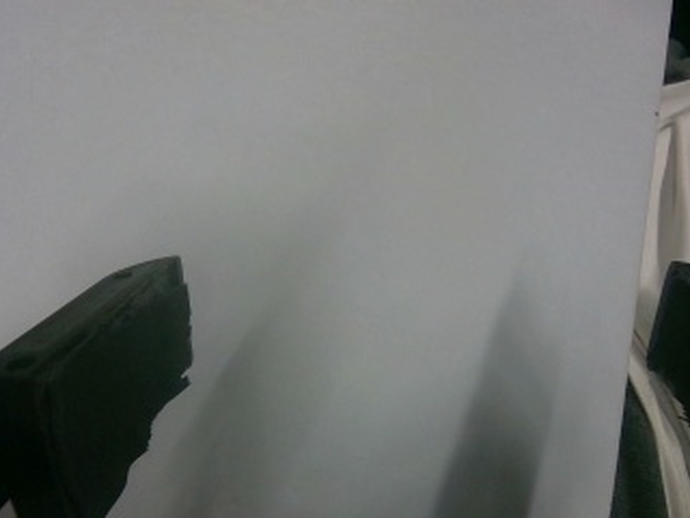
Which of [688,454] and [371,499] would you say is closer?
[371,499]

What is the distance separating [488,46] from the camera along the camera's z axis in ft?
0.620

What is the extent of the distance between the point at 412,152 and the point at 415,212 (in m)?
0.024

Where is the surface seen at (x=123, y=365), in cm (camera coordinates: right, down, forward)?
(-3.2, 1.5, 6.9)

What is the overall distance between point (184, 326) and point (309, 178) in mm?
73

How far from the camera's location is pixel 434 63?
17.9 centimetres

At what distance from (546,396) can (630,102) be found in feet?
0.446

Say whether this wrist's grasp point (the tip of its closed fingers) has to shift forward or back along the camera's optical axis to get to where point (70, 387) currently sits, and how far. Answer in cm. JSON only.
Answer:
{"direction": "back", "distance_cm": 5.3}

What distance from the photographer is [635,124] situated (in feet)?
0.590

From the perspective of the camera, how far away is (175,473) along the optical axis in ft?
0.339

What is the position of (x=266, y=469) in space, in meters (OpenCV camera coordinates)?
(-0.017, 0.047, 0.106)

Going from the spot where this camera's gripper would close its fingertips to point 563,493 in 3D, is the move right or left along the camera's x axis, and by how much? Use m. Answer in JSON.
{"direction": "right", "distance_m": 0.037}

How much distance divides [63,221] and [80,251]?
11 mm

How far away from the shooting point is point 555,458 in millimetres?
115

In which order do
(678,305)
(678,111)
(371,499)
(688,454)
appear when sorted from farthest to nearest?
(678,111), (688,454), (371,499), (678,305)

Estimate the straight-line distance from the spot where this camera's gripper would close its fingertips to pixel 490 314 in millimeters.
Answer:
32

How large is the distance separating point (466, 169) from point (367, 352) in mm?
73

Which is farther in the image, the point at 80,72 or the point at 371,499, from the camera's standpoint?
the point at 80,72

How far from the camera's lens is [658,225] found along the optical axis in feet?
0.618

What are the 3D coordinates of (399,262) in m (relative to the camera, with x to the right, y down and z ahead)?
(0.016, 0.001, 0.136)

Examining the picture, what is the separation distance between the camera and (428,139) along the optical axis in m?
0.160

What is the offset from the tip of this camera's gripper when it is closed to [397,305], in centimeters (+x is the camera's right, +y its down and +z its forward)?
(-0.2, 0.5, 1.7)

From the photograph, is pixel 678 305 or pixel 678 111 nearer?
pixel 678 305

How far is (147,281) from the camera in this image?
0.078 meters

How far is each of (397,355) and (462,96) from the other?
10.4 centimetres

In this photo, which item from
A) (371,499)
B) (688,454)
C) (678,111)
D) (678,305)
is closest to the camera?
(678,305)

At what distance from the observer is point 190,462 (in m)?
0.105
